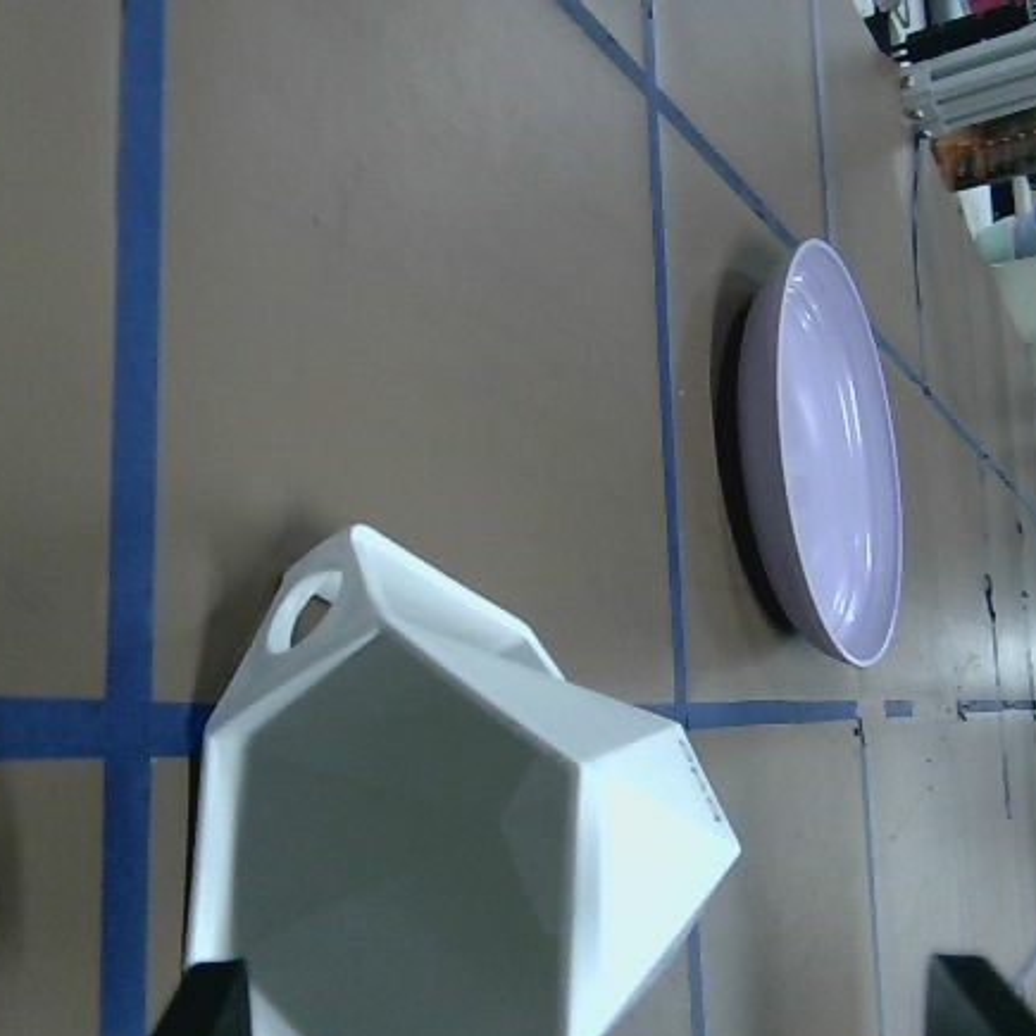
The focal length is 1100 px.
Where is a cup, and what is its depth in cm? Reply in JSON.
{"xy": [453, 932], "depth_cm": 17.4}
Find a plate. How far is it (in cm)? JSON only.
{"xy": [834, 456], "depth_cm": 57.3}
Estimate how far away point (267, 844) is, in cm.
19.7
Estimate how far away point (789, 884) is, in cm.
47.2
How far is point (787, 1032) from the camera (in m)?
0.454
